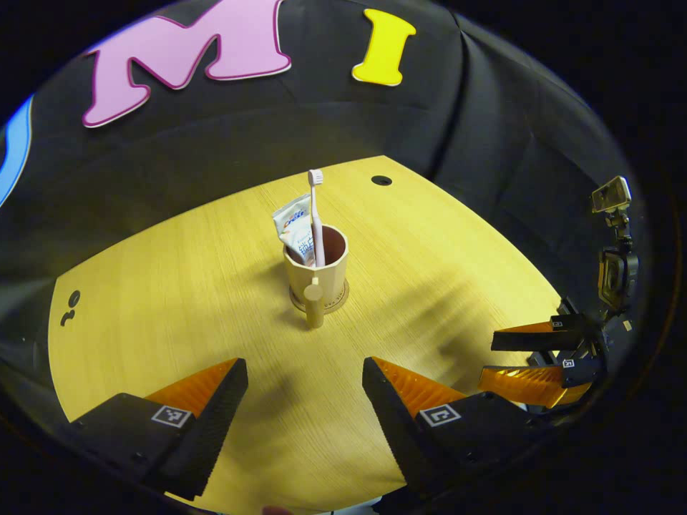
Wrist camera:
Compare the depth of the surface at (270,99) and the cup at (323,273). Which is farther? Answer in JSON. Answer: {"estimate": "surface at (270,99)"}
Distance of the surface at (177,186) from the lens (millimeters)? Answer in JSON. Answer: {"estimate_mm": 360}
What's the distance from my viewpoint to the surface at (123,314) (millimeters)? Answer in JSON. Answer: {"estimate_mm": 259}
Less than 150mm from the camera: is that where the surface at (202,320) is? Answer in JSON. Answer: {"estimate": false}
